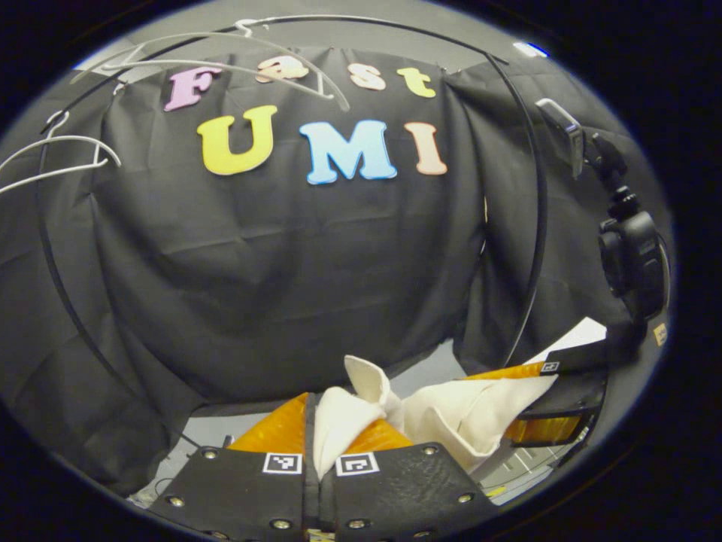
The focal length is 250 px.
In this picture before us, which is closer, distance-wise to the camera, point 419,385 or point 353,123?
point 353,123

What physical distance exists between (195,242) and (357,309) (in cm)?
66.3

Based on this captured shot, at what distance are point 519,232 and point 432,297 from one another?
0.530 metres

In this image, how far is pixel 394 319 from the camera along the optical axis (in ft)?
3.421

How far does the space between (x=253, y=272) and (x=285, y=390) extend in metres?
0.685

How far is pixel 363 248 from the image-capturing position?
850 mm

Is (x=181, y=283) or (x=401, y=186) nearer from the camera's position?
(x=181, y=283)

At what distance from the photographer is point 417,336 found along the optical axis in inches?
45.48

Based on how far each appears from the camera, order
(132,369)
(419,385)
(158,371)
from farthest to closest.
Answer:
(419,385)
(158,371)
(132,369)

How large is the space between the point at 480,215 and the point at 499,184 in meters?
0.196

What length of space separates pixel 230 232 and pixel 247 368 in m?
0.646

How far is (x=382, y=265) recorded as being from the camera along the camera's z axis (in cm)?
90.6

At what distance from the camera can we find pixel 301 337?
2.933ft

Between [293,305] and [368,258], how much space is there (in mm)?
332

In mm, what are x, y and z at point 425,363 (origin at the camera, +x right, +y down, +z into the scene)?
(385, 583, 1246)

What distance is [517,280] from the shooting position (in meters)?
0.909

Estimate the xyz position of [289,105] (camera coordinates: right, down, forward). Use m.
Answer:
(-0.242, -0.761, 0.715)

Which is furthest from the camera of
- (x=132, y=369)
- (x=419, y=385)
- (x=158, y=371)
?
(x=419, y=385)

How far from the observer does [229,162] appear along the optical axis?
702 millimetres

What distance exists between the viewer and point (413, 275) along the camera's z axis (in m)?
0.992

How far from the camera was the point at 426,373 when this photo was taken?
117.8 cm

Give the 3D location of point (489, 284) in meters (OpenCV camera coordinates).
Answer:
(0.644, 0.069, 1.069)

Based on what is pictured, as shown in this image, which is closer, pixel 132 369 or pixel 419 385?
pixel 132 369
